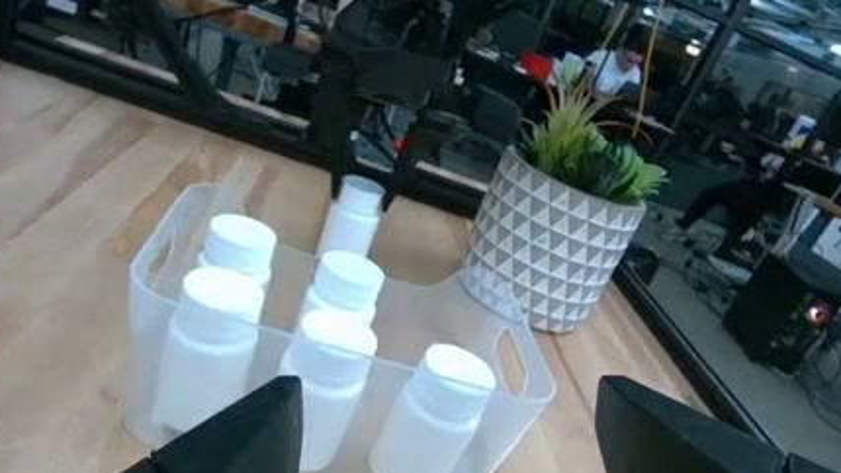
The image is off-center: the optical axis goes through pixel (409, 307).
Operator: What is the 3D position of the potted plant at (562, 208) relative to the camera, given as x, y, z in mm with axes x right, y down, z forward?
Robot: [126, -76, 502]
